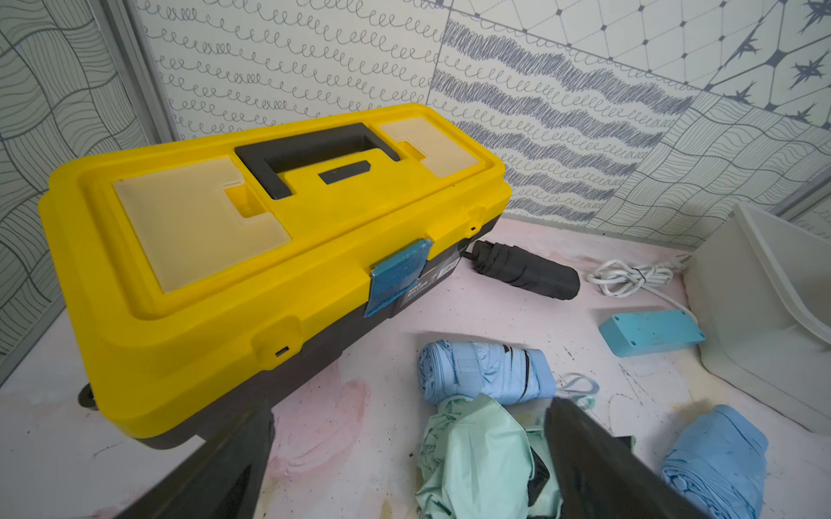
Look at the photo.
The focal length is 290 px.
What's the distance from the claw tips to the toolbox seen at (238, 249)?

Roughly 13.5 cm.

